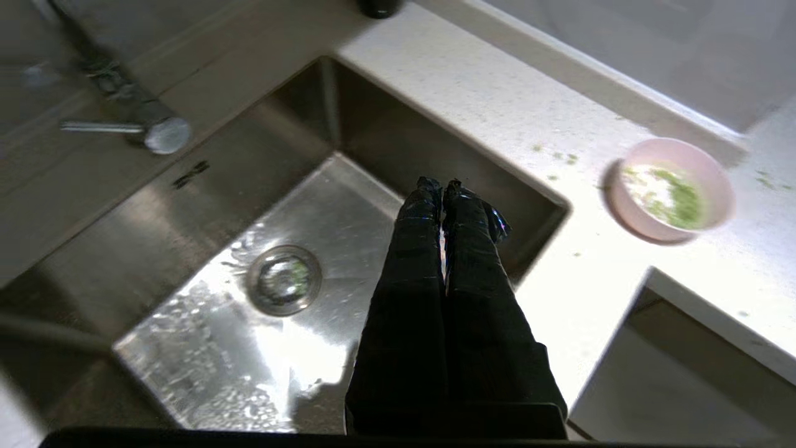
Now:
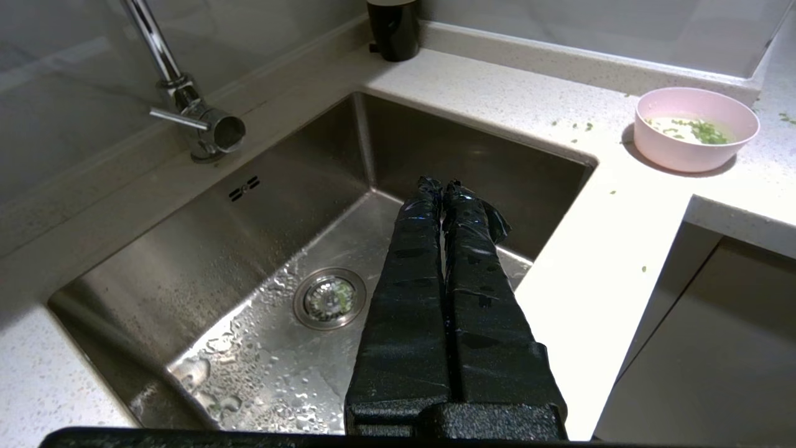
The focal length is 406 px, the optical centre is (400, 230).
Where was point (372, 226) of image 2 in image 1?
[334, 199]
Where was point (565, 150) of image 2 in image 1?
[542, 186]
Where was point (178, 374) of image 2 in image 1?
[126, 353]
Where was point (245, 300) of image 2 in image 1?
[196, 276]
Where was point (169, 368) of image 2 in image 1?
[117, 346]
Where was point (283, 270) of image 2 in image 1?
[237, 244]
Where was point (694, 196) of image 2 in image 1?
[651, 268]
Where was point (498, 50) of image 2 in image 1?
[494, 31]
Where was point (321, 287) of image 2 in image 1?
[275, 266]
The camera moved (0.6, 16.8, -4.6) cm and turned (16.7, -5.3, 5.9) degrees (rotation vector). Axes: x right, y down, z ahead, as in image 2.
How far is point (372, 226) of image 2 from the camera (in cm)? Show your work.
Same point in image 1: (334, 199)
Lens distortion: small
With the camera's turn undone = (334, 199) rotated by (-16.7, 5.3, -5.9) degrees = (375, 324)
Disparity in y = 324 - 226 = 98 px
Pixels from centre = 324 - 230 = 94 px
Depth = (focal length × move down - pixels from centre × move ahead) / disparity = (406 × 16.8 - 94 × (-4.6)) / 98 = (6820.8 - (-432.4)) / 98 = 7253.2 / 98 = 74.0 cm
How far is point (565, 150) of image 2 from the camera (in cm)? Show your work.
Same point in image 1: (542, 186)
Lens distortion: small
With the camera's turn undone = (542, 186) rotated by (-16.7, 5.3, -5.9) degrees = (587, 289)
Disparity in y = 289 - 150 = 139 px
Pixels from centre = 289 - 230 = 59 px
Depth = (focal length × move down - pixels from centre × move ahead) / disparity = (406 × 16.8 - 59 × (-4.6)) / 139 = (6820.8 - (-271.4)) / 139 = 7092.2 / 139 = 51.0 cm
